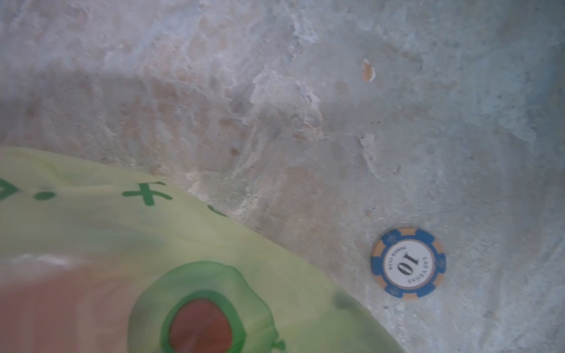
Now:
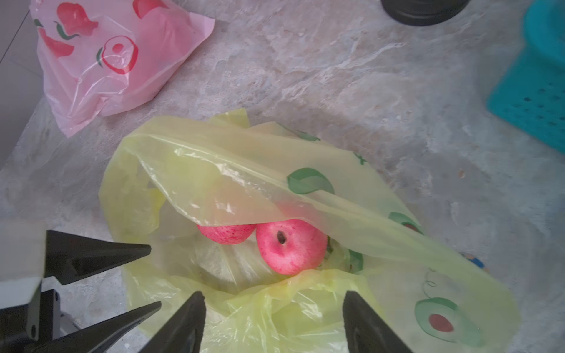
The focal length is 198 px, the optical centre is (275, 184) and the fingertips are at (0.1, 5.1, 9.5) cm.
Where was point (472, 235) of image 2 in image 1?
[408, 188]
